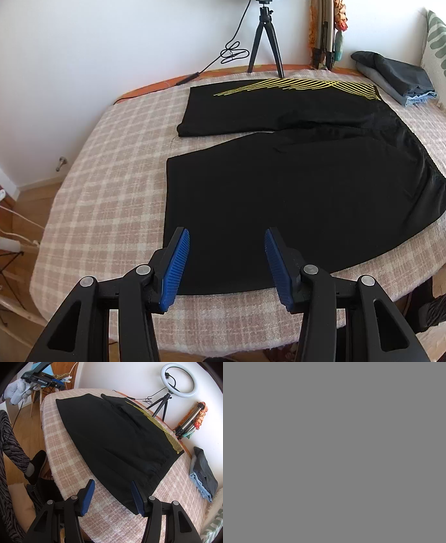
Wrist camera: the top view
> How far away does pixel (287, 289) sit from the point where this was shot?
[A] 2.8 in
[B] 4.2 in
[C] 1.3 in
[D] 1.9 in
A
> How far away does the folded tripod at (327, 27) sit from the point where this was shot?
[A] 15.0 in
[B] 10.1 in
A
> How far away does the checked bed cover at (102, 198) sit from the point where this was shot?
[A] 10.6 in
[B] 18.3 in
A
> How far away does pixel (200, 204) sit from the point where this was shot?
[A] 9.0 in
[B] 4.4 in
A
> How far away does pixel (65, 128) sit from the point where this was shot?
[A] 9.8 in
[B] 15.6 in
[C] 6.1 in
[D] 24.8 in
D
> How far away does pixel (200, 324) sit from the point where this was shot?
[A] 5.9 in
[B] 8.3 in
A
